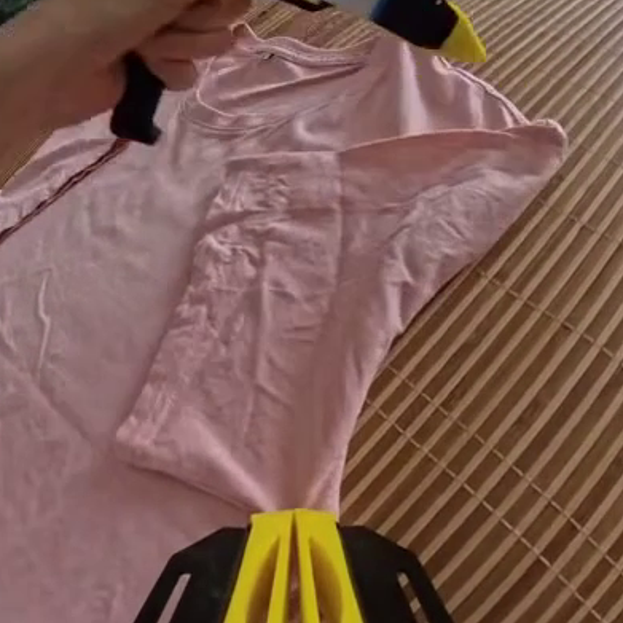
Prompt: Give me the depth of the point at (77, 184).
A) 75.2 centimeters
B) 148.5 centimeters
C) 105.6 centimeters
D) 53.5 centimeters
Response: A)

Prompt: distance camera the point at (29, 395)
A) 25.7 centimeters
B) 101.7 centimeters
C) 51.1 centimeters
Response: C)

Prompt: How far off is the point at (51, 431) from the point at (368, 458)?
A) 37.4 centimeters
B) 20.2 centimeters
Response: A)

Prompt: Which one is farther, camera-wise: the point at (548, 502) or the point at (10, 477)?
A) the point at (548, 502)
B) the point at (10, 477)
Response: B)

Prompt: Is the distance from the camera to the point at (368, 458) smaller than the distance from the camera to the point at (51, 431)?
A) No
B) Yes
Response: B)

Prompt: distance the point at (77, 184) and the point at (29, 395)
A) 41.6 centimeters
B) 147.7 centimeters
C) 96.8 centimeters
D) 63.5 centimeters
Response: A)

